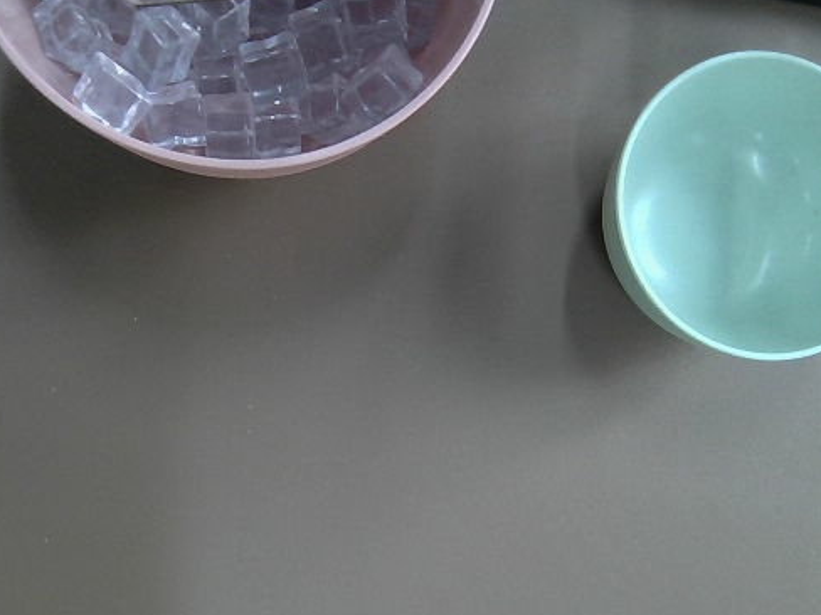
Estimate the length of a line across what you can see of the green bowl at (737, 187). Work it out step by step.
Real size ≈ 12.9 cm
Edge pixels: (734, 54), (734, 353)
Size in pixels = 353 - 54 = 299 px
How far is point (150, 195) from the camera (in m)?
0.363
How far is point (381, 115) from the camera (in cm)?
30.1
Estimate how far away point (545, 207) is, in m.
0.381
